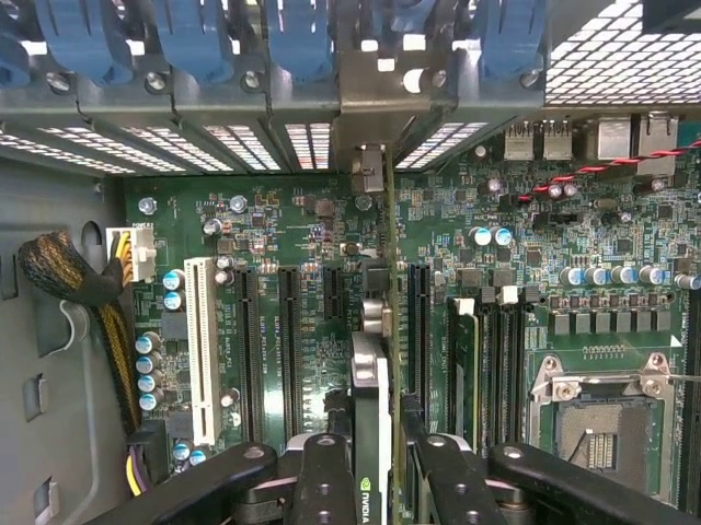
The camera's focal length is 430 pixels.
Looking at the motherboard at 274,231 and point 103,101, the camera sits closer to point 103,101.
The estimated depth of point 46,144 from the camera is 12.0 cm.
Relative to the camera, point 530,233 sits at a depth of 21.0 cm.
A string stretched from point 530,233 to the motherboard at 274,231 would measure 12.4 cm.
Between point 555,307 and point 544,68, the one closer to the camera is point 544,68.
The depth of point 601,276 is 20.8 cm.
